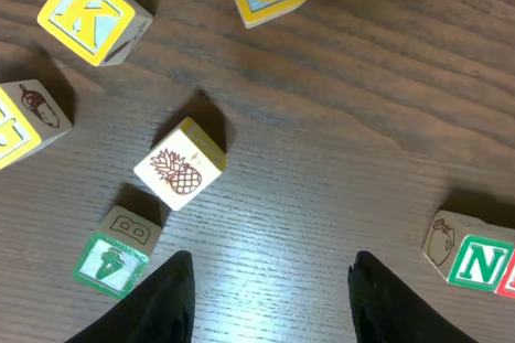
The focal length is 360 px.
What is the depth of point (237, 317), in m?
0.223
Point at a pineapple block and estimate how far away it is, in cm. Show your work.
Pixel: (179, 167)
Edge pixels: (154, 193), (210, 138)
Apparent size = √((210 − 154)² + (193 − 138)²) = 78 px
True size ≈ 3.8 cm
Distance from the camera = focal length × true size ÷ apparent size = 360 × 3.8 ÷ 78 = 17.5 cm
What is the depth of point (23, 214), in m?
0.197
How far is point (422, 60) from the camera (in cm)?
18.9
